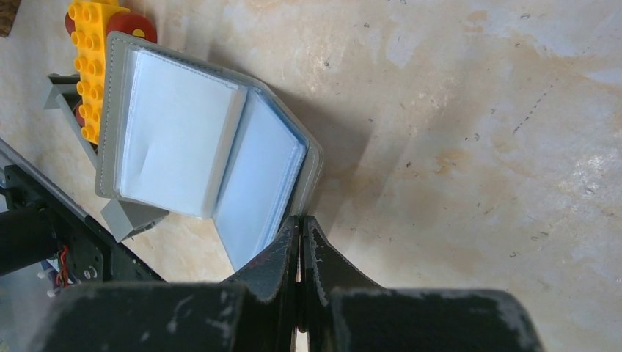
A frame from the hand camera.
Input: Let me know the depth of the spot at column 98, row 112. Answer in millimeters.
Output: 221
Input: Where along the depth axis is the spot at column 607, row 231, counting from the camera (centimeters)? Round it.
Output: 12
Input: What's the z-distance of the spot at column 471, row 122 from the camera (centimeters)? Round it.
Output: 14
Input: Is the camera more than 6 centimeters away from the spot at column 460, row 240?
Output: Yes.
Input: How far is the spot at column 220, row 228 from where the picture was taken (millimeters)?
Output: 202
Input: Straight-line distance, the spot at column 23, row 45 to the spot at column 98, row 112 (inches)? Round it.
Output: 7
